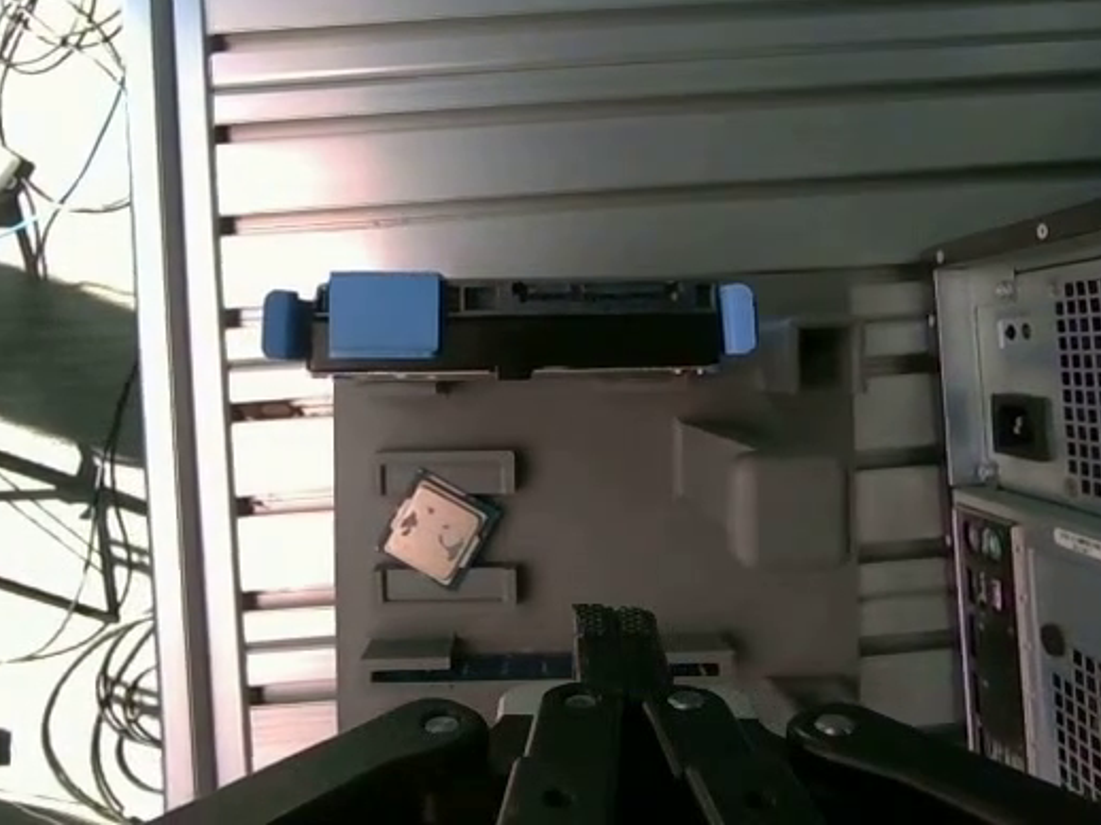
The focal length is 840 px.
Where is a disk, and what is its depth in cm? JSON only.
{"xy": [515, 330], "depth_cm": 20.3}
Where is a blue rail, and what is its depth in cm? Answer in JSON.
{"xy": [387, 322], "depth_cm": 19.9}
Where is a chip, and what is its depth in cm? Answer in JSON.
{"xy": [438, 530], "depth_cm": 33.6}
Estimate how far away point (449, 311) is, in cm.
20.4
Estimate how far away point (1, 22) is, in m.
1.190
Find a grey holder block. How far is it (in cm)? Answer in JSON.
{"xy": [587, 485], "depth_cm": 35.1}
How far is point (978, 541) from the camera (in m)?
0.331
